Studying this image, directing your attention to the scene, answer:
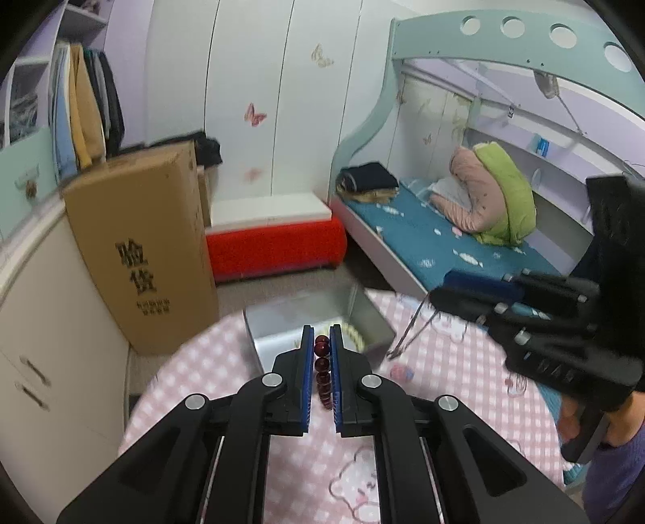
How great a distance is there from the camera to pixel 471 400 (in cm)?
25.1

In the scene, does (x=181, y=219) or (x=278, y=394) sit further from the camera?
(x=181, y=219)

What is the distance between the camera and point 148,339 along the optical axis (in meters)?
0.868

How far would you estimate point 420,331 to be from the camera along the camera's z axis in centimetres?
34.0

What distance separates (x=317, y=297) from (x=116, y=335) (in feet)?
3.333

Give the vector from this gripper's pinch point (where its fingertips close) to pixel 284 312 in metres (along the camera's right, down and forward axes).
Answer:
(-0.046, 0.015, 0.158)

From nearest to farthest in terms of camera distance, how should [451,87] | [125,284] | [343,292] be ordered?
1. [343,292]
2. [125,284]
3. [451,87]

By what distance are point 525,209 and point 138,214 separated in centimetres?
182.5

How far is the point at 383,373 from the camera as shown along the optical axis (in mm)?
283

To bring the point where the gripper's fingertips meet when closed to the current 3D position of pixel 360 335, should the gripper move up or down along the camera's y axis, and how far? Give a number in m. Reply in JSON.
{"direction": "down", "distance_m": 0.051}

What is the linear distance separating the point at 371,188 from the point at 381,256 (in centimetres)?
45.3

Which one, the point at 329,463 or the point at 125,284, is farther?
the point at 125,284

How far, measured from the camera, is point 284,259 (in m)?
1.354

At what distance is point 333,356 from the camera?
94 mm

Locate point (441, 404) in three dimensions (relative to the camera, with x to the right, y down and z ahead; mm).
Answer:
(37, 42, 63)

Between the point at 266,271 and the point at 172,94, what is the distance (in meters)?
1.134

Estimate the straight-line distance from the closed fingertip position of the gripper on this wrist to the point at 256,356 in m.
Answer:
0.121

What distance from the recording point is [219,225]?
113.6cm

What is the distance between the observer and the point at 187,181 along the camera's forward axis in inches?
26.24

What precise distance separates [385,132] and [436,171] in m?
0.614

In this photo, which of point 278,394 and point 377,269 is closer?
point 278,394

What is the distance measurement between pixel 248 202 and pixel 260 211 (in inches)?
5.94

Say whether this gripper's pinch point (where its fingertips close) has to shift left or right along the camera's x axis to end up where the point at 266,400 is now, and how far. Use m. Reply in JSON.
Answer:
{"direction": "left", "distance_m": 0.018}

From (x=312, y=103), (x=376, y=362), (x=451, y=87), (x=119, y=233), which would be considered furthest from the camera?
(x=451, y=87)

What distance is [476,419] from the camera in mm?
54

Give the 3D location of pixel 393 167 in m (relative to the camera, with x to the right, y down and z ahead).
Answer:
(0.500, -0.736, 1.637)

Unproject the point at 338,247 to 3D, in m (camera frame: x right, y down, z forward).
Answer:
(0.084, -0.132, 1.447)
